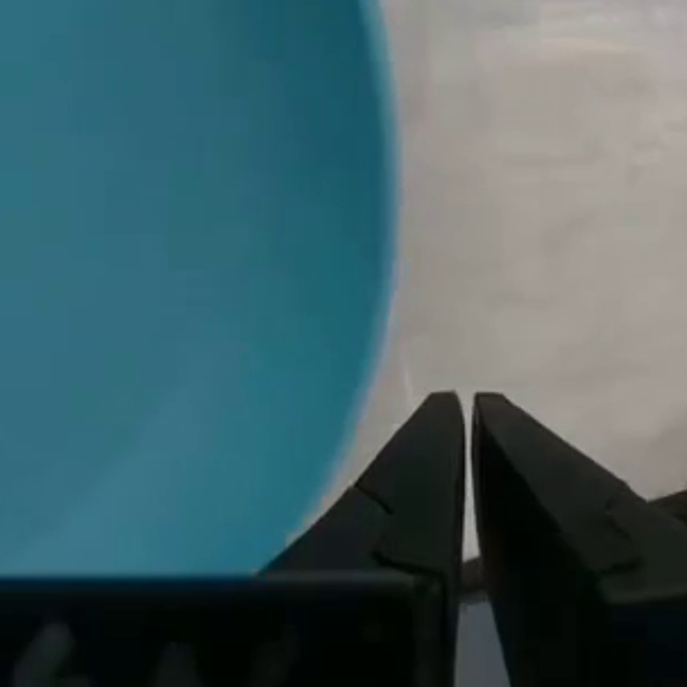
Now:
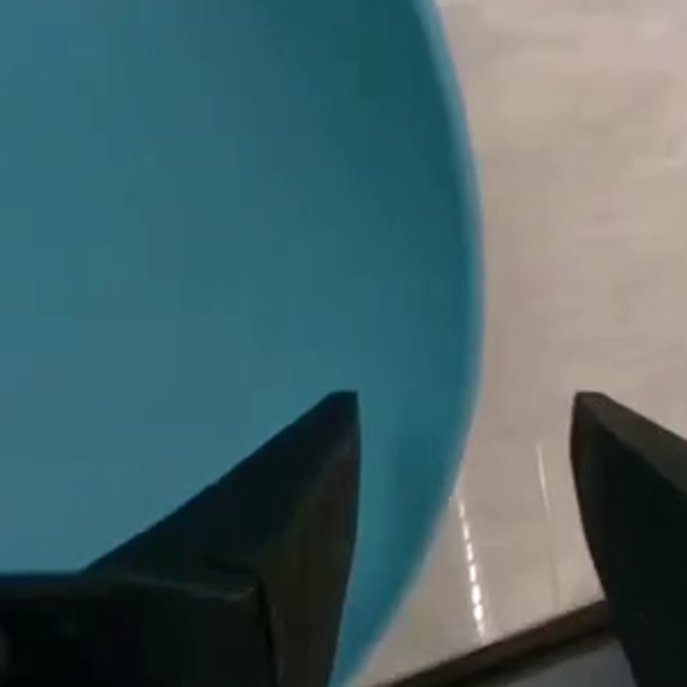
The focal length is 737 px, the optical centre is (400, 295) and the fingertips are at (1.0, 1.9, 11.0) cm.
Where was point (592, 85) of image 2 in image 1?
[570, 66]
